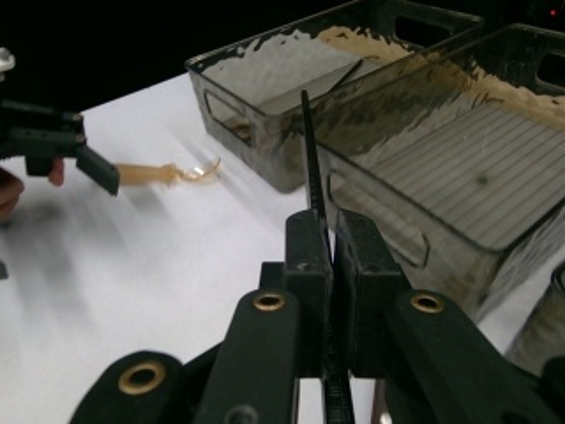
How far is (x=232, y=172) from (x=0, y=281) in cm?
20.6

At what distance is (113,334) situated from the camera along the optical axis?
0.25m

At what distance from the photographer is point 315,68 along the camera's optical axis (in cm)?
47.0

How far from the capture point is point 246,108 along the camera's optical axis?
30.1 centimetres

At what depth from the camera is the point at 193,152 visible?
15.65 inches

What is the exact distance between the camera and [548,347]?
0.561 ft

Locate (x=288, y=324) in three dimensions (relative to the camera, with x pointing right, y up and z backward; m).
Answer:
(0.001, -0.019, -0.063)

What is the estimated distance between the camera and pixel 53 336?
259mm

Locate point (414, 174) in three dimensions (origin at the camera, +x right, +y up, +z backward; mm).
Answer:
(114, 33, -331)

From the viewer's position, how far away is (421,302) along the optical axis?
2.77 inches

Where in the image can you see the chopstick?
(311, 151)

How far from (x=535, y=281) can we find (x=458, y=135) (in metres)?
0.17

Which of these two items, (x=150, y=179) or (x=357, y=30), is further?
(x=357, y=30)

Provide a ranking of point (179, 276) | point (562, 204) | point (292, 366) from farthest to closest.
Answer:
point (179, 276) > point (562, 204) > point (292, 366)

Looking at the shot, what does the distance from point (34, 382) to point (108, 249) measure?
106mm

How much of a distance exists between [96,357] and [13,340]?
0.220 feet

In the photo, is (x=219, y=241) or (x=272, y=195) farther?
(x=272, y=195)

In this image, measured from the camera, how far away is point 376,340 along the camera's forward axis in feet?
0.25
